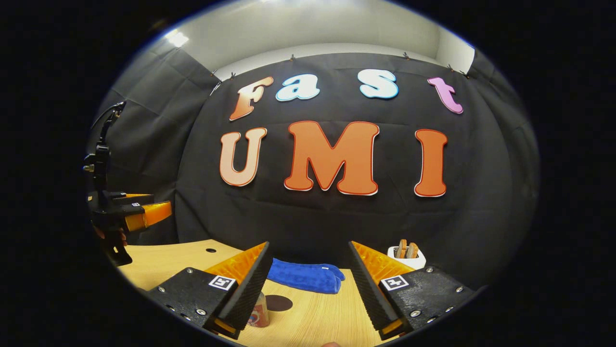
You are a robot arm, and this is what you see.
**Camera distance of the blue cloth near (305, 276)?**
About 40.4 cm.

**What distance separates the toaster near (407, 255) from the camera?**
About 31.8 cm.

**What depth does the camera see the spot at (224, 112) at?**
About 73.8 cm.

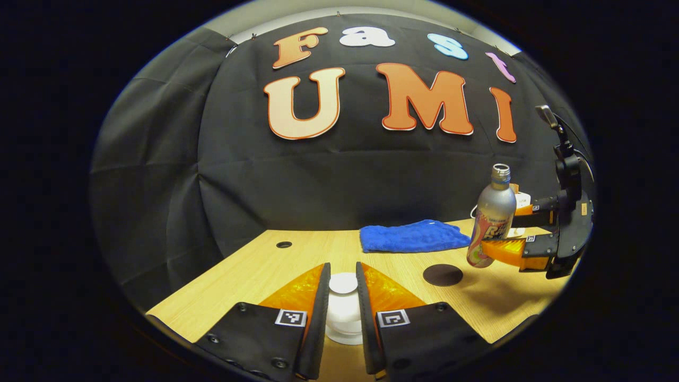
**Camera distance of the lid near (343, 307)?**
About 9.4 cm.

**What distance separates the blue cloth near (411, 236) from the camera?**
About 47.5 cm.

**What depth does the camera see the coaster near (443, 275) at?**
About 27.5 cm.

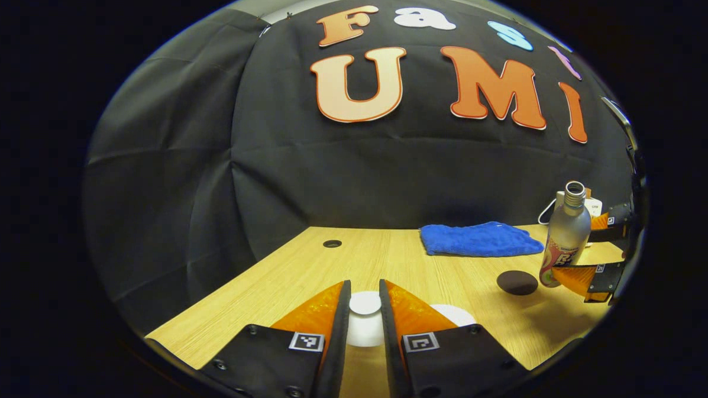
**Camera distance of the teacup lid near (365, 303)?**
About 11.2 cm.

**What distance separates the spot at (384, 200) from the camera?**
About 61.7 cm.

**What depth does the camera see the spot at (373, 92) at?**
About 50.6 cm.

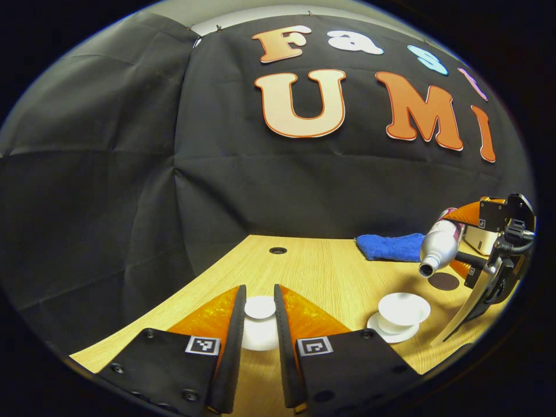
**Camera distance of the white teacup lid near (260, 307)?**
About 11.3 cm.

**What distance separates the spot at (378, 95) from the camera?**
About 45.3 cm.

**What depth does the camera see the wooden table near (314, 272) at?**
About 42.8 cm.

